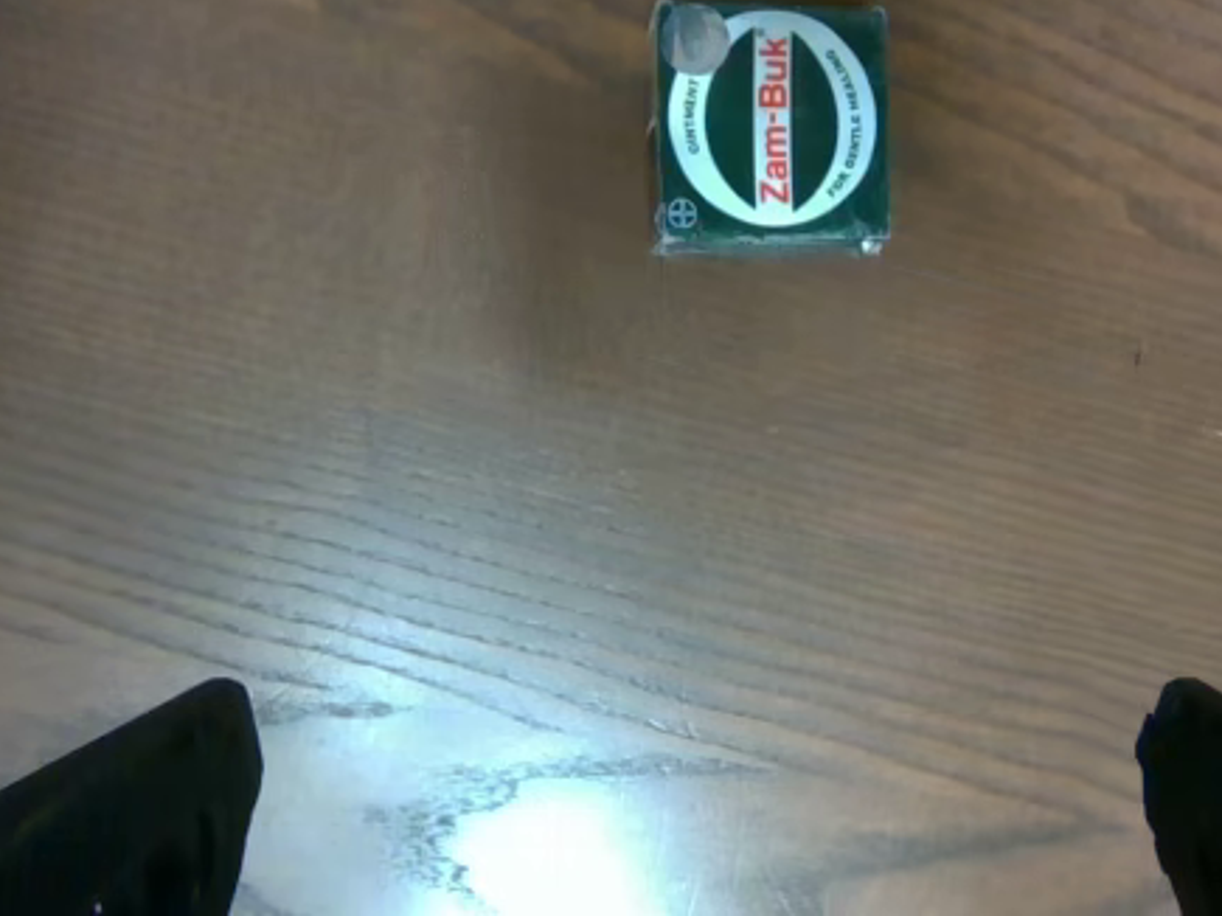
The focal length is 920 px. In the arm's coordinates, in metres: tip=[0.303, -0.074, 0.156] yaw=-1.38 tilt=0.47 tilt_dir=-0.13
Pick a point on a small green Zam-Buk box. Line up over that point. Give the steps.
Small green Zam-Buk box: pixel (768, 133)
Spot straight below the gripper: (596, 524)
Gap right in the picture ≈ 0.041 m
Gap up in the picture ≈ 0.105 m
Picture right, in the arm's axes = (cos(yaw), sin(yaw)) = (cos(-1.38), sin(-1.38)) = (0.190, -0.982)
Picture up, in the arm's axes = (-sin(yaw), cos(yaw)) = (0.982, 0.190)
Move = gap right × picture right + gap up × picture up = 0.041 × (0.190, -0.982) + 0.105 × (0.982, 0.190) = (0.111, -0.020) m
Goal = tip + move = (0.303, -0.074) + (0.111, -0.020) = (0.414, -0.094) m
Length of the move = √(0.111² + (-0.020)²) = 0.113 m
Lined up before the move (within 0.02 m)? 0.113 ≥ 0.02, so no
